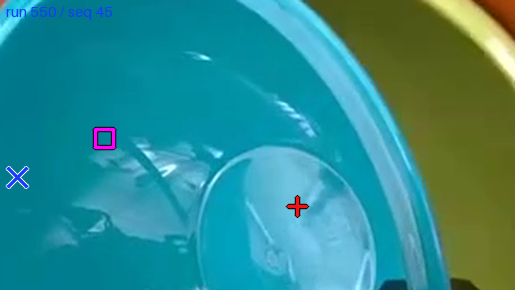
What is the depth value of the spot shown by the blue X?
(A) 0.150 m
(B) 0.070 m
(A) 0.150 m
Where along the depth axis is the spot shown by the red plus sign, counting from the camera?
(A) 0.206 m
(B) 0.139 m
(B) 0.139 m
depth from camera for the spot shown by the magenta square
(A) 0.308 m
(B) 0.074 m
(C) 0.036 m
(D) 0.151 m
(D) 0.151 m
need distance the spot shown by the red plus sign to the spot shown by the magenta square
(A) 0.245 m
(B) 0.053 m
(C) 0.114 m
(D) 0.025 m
(B) 0.053 m
